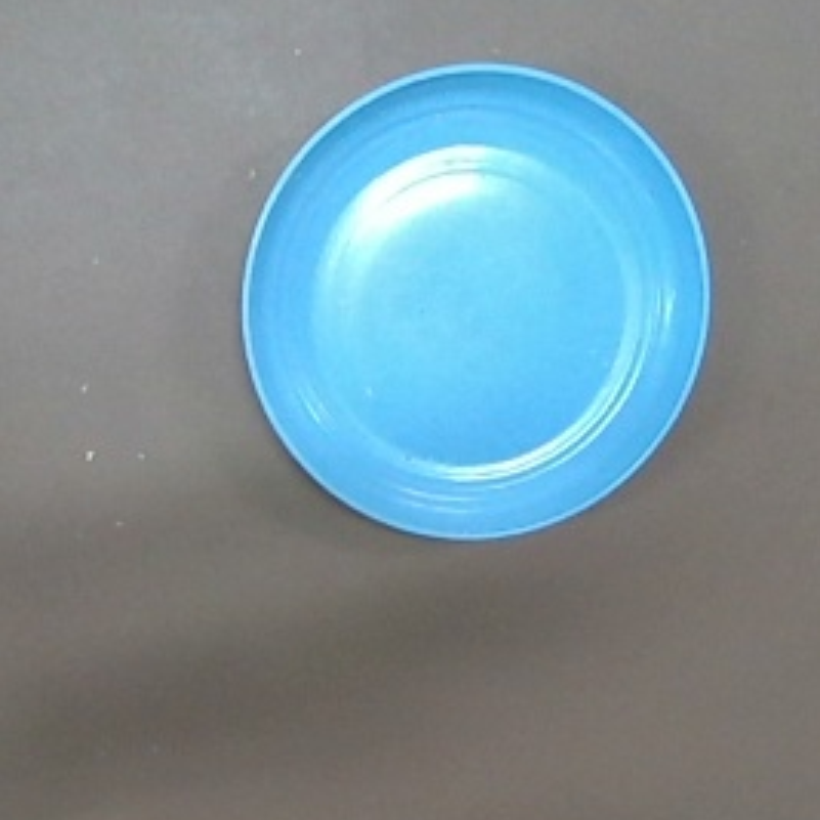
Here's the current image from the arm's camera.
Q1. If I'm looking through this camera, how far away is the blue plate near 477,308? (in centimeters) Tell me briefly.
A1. Seen from the camera, the blue plate near 477,308 lies at a depth of 51.6cm.

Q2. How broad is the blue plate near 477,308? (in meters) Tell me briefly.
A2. The width of the blue plate near 477,308 is 0.197m.

